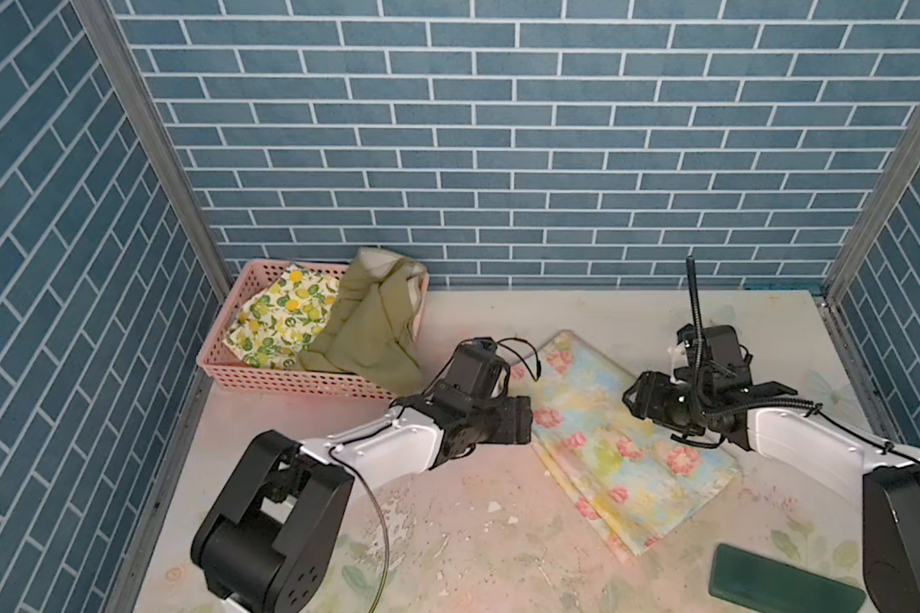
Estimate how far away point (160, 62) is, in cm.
93.3
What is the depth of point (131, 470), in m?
0.963
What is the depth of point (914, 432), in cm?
104.4
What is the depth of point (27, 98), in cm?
75.6
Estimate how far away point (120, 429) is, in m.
0.935
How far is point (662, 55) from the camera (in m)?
0.925
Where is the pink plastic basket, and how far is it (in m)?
(321, 327), 1.147 m
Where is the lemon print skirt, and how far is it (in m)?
(265, 318), 1.145 m
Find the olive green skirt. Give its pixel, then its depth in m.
(371, 327), 1.075 m
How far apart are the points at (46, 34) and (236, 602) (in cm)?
74.5
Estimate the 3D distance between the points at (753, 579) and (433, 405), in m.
0.512
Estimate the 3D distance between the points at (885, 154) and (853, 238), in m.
0.172
